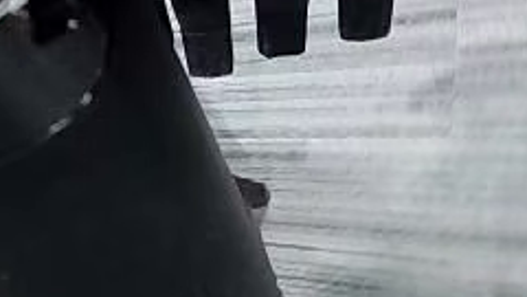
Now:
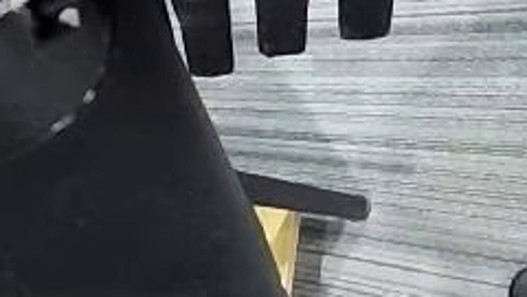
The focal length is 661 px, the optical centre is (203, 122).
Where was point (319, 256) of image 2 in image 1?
hidden
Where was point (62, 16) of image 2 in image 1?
on the gripper
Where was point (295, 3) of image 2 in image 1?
on the gripper
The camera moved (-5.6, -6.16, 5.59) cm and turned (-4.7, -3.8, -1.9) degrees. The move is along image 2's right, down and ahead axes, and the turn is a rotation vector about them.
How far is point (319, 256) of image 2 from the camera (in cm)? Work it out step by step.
In image 1: hidden, so can't triangulate
Estimated depth ~ 70.3 cm
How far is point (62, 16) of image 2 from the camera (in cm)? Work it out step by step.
In image 1: it moves with the camera, so can't triangulate
Estimated depth ~ 5.7 cm
